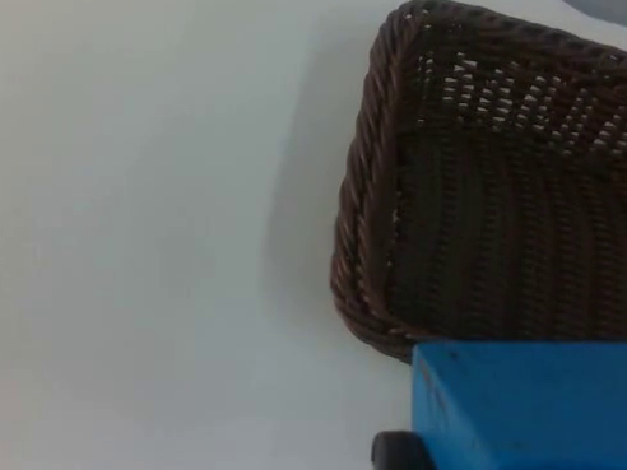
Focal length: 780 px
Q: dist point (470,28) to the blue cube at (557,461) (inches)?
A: 13.9 inches
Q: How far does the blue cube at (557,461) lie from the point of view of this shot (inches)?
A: 3.0 inches
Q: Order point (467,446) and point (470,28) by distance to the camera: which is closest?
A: point (467,446)
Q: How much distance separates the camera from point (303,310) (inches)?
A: 15.4 inches
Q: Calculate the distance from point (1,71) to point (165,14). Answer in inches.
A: 3.8 inches
